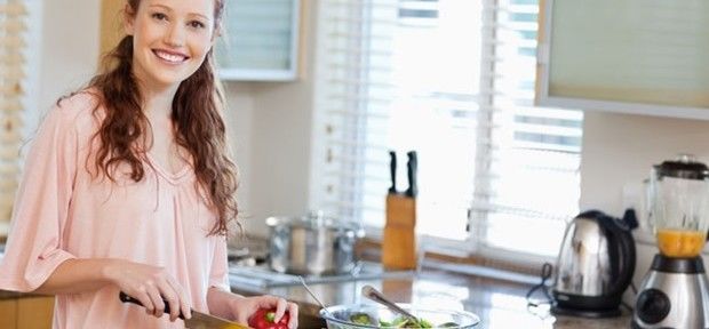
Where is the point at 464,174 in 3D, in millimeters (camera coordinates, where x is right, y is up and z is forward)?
(315, -28, 4168)

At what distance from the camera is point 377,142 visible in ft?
14.5

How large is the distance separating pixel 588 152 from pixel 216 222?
1512 mm

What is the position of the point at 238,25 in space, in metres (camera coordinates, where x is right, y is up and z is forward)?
(-0.34, 0.40, 4.25)

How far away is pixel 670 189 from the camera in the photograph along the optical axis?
3.41 m

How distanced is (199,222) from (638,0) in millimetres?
1314

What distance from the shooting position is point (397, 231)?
411cm

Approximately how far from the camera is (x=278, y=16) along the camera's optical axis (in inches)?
172

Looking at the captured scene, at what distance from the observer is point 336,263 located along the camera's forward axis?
13.4 feet

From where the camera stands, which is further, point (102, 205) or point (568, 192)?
point (568, 192)

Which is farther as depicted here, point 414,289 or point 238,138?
point 238,138

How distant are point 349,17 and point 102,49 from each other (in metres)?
0.77

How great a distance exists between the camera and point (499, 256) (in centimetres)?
405

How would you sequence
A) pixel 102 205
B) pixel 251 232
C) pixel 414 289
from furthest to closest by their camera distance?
pixel 251 232
pixel 414 289
pixel 102 205

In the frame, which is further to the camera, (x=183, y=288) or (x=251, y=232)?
(x=251, y=232)

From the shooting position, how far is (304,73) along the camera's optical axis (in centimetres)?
449

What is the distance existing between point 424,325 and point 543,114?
110 centimetres

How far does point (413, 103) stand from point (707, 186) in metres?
1.15

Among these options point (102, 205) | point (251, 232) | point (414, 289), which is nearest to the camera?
point (102, 205)

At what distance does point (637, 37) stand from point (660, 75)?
0.35 feet

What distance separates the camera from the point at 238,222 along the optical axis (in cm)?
261

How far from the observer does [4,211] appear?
13.8 feet

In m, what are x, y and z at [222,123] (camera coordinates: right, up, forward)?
(-0.23, 0.07, 2.59)
